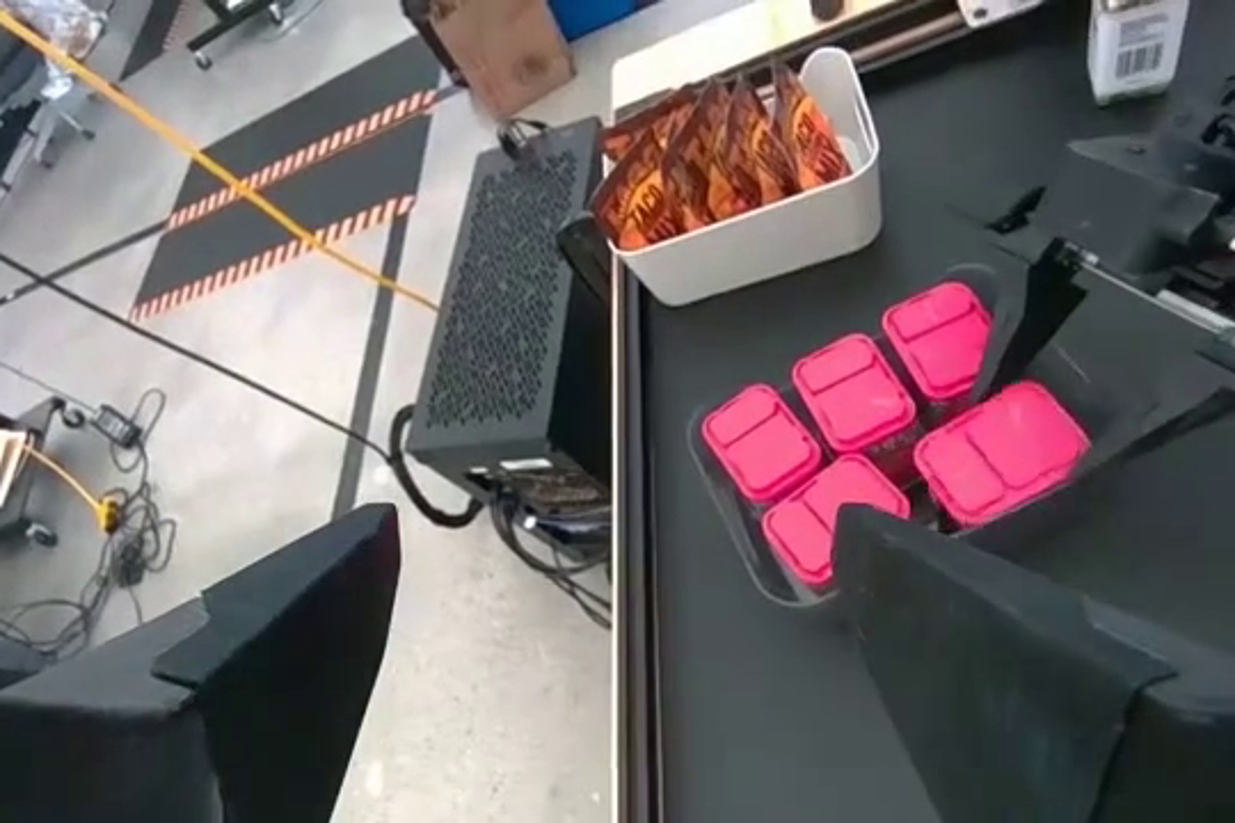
(1) Does the pink pack at (x=1005, y=453) measure wider than 0.03 m across? Return JSON.
Solution: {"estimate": true}
(2) The pink pack at (x=1005, y=453) — depth? Answer in m. Return JSON.
Solution: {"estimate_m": 0.352}
(3) What is the longest dimension of the pink pack at (x=1005, y=453)? Answer in m. Return JSON.
Solution: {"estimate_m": 0.071}
